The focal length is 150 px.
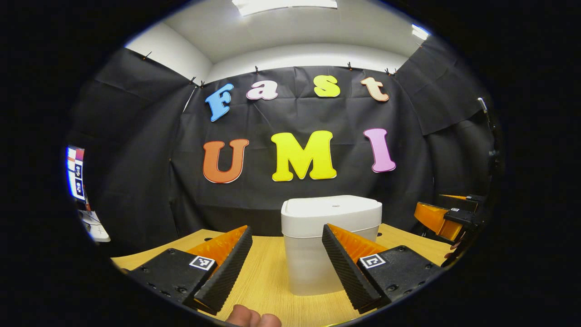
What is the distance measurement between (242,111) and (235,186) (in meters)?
0.524

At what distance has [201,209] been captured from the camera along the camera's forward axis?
2.250 ft

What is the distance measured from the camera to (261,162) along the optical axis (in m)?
0.750

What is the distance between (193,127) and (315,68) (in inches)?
39.94

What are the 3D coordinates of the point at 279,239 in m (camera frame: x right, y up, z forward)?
(-0.048, -0.388, 0.611)

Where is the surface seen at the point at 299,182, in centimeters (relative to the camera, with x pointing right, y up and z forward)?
(5.3, -8.7, 72.7)

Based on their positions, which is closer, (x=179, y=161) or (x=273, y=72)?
(x=179, y=161)

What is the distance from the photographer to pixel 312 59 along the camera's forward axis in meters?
0.919

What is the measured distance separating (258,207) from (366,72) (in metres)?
1.375

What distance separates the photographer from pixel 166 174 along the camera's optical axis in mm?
638

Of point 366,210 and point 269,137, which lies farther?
point 269,137

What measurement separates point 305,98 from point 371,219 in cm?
86.4

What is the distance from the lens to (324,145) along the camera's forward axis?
0.752m

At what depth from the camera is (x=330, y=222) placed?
0.637 ft

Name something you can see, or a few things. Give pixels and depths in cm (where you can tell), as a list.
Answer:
- white bin (308, 257): 19.6 cm
- wood table (268, 281)

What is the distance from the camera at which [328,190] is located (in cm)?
71.2

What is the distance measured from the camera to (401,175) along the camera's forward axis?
640mm

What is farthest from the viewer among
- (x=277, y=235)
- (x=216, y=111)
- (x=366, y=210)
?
(x=216, y=111)
